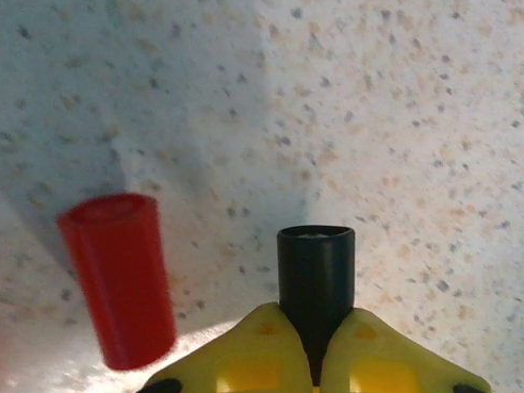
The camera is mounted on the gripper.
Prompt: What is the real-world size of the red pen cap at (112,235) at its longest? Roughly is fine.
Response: about 3 cm

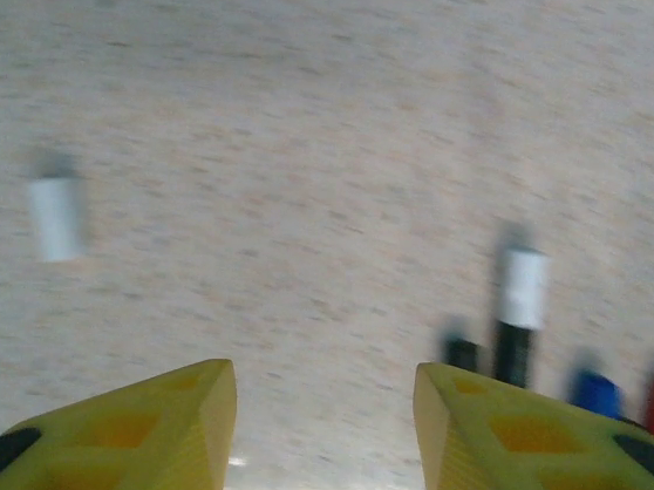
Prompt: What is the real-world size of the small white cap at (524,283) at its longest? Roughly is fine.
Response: about 3 cm

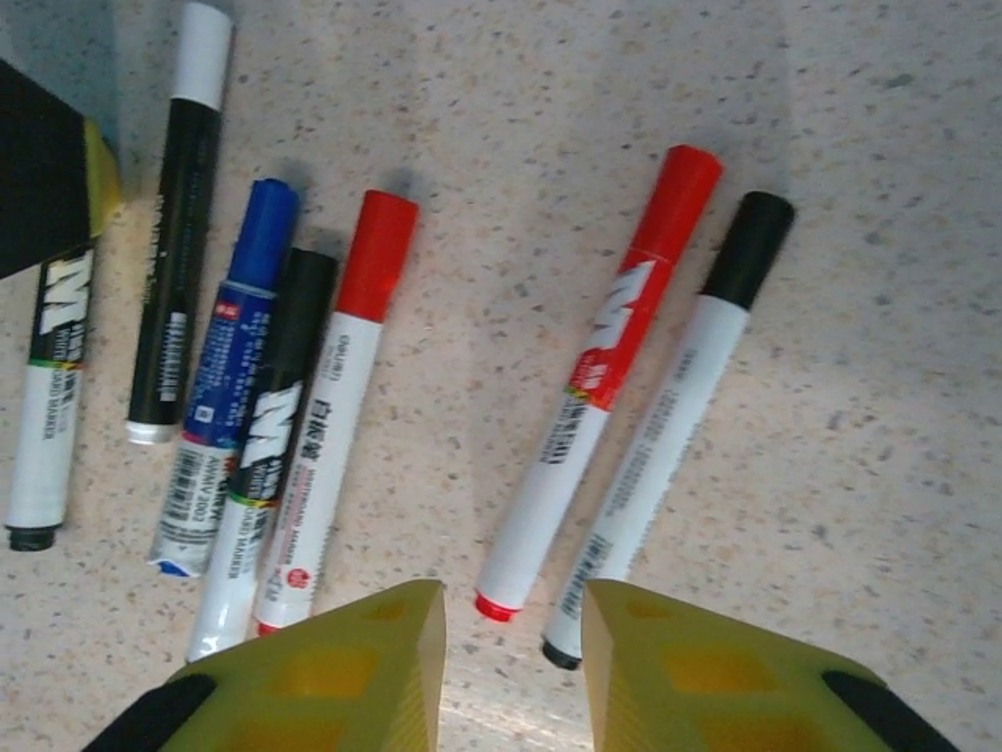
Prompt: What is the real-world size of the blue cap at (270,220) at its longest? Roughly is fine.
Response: about 3 cm

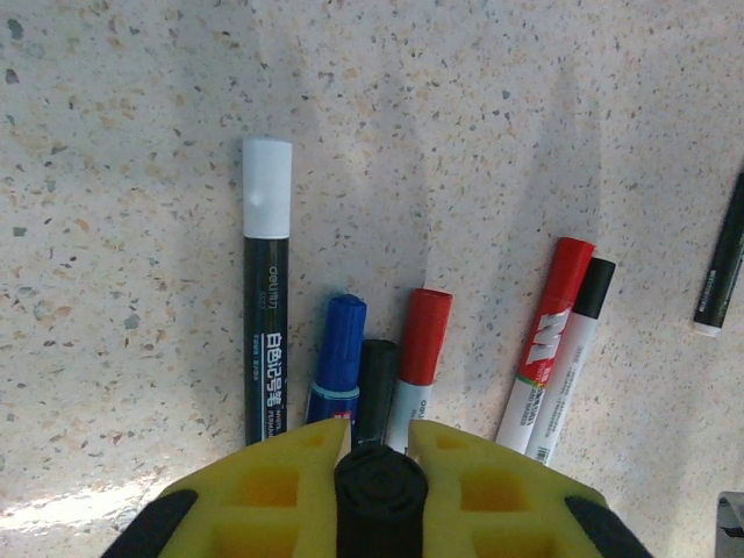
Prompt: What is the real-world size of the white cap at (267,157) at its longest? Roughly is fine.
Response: about 3 cm

